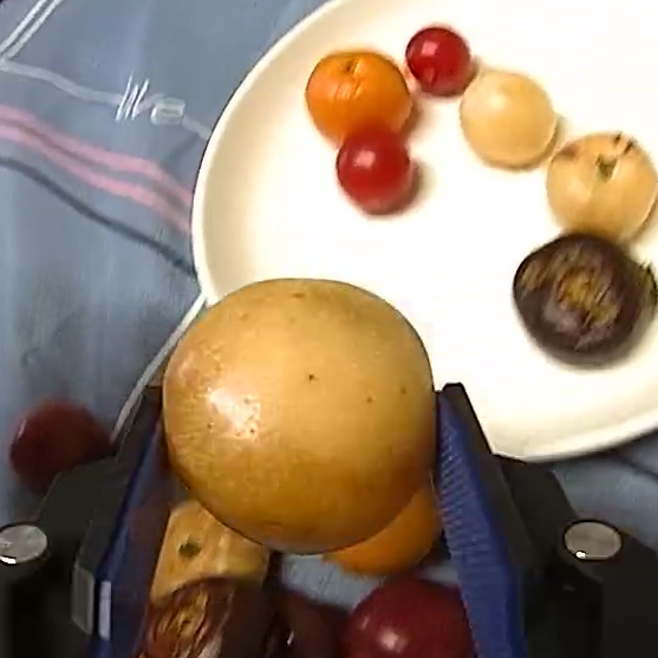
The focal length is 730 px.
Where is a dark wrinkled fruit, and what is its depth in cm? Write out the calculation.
Location: (585, 294)
Endpoints: (543, 349), (616, 245)
Span in pixels = √((616 - 543)² + (349 - 245)²) = 127 px
Actual span ≈ 4.1 cm
Distance = focal length × actual span / span in pixels = 730 × 4.1 / 127 = 23.6 cm
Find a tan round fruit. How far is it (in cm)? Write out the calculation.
Location: (295, 390)
Endpoints: (163, 415), (434, 415)
Span in pixels = 434 - 163 = 271 px
Actual span ≈ 4.2 cm
Distance = focal length × actual span / span in pixels = 730 × 4.2 / 271 = 11.3 cm
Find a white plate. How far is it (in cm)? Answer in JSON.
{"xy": [644, 44], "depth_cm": 29.1}
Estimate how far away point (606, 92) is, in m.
0.29
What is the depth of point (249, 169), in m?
0.32
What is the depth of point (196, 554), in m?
0.22
